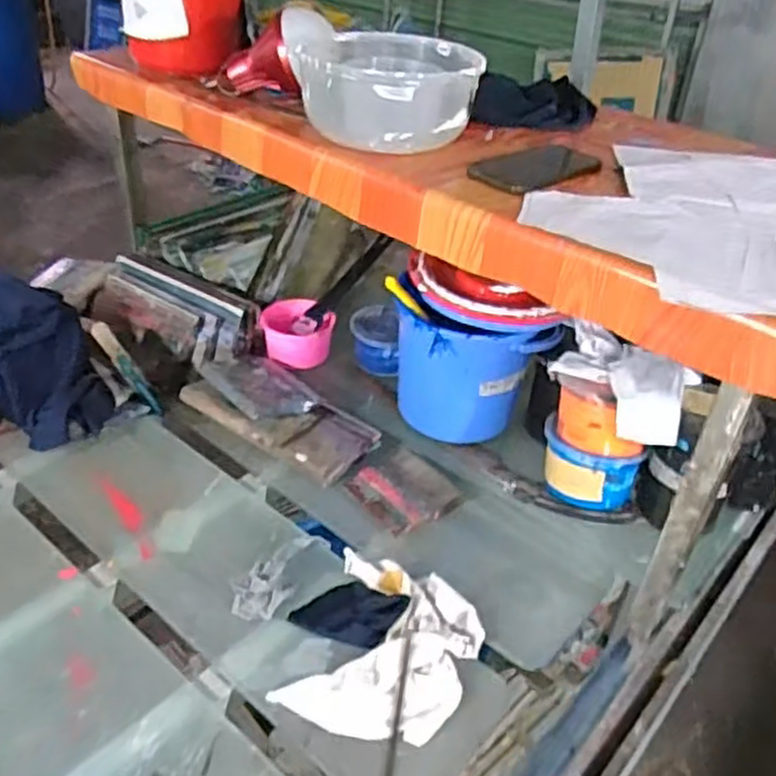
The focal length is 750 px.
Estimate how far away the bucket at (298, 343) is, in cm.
121.5
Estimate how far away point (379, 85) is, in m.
0.876
